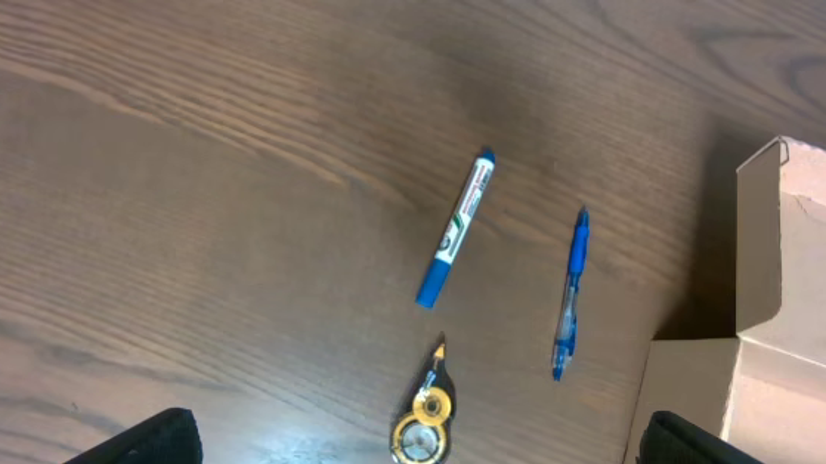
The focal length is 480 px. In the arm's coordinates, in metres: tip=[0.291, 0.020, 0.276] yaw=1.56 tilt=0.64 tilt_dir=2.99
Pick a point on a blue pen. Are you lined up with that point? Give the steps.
Blue pen: pixel (565, 342)
Going straight down, the gripper lands at: (376, 373)
Offset right in the image ~ 0.153 m
Offset up in the image ~ 0.026 m
Image right, in the arm's axes = (cos(yaw), sin(yaw)) = (cos(1.56), sin(1.56)) = (0.011, 1.000)
Image up, in the arm's axes = (-sin(yaw), cos(yaw)) = (-1.000, 0.011)
Move = offset right * image right + offset up * image up = 0.153 * (0.011, 1.000) + 0.026 * (-1.000, 0.011) = (-0.024, 0.153) m
Goal = tip + move = (0.291, 0.020) + (-0.024, 0.153) = (0.267, 0.173) m
Distance to move = sqrt((-0.024)**2 + 0.153**2) = 0.155 m
Lined up (within 0.02 m)? 0.155 >= 0.02, so no
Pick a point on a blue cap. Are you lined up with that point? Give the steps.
Blue cap: pixel (433, 281)
Going straight down, the gripper lands at: (376, 373)
Offset right in the image ~ 0.044 m
Offset up in the image ~ 0.071 m
Image right, in the arm's axes = (cos(yaw), sin(yaw)) = (cos(1.56), sin(1.56)) = (0.011, 1.000)
Image up, in the arm's axes = (-sin(yaw), cos(yaw)) = (-1.000, 0.011)
Move = offset right * image right + offset up * image up = 0.044 * (0.011, 1.000) + 0.071 * (-1.000, 0.011) = (-0.071, 0.045) m
Goal = tip + move = (0.291, 0.020) + (-0.071, 0.045) = (0.220, 0.065) m
Distance to move = sqrt((-0.071)**2 + 0.045**2) = 0.084 m
Lined up (within 0.02 m)? 0.084 >= 0.02, so no
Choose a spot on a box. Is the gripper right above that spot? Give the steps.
Box: pixel (772, 386)
Going straight down, the gripper lands at: (376, 373)
Offset right in the image ~ 0.332 m
Offset up in the image ~ -0.009 m
Image right, in the arm's axes = (cos(yaw), sin(yaw)) = (cos(1.56), sin(1.56)) = (0.011, 1.000)
Image up, in the arm's axes = (-sin(yaw), cos(yaw)) = (-1.000, 0.011)
Move = offset right * image right + offset up * image up = 0.332 * (0.011, 1.000) + (-0.009) * (-1.000, 0.011) = (0.013, 0.332) m
Goal = tip + move = (0.291, 0.020) + (0.013, 0.332) = (0.304, 0.352) m
Distance to move = sqrt(0.013**2 + 0.332**2) = 0.332 m
Lined up (within 0.02 m)? 0.332 >= 0.02, so no
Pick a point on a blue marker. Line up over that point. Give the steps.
Blue marker: pixel (482, 169)
Going straight down, the gripper lands at: (376, 373)
Offset right in the image ~ 0.083 m
Offset up in the image ~ 0.166 m
Image right, in the arm's axes = (cos(yaw), sin(yaw)) = (cos(1.56), sin(1.56)) = (0.011, 1.000)
Image up, in the arm's axes = (-sin(yaw), cos(yaw)) = (-1.000, 0.011)
Move = offset right * image right + offset up * image up = 0.083 * (0.011, 1.000) + 0.166 * (-1.000, 0.011) = (-0.165, 0.085) m
Goal = tip + move = (0.291, 0.020) + (-0.165, 0.085) = (0.126, 0.105) m
Distance to move = sqrt((-0.165)**2 + 0.085**2) = 0.186 m
Lined up before the move (within 0.02 m)? 0.186 >= 0.02, so no
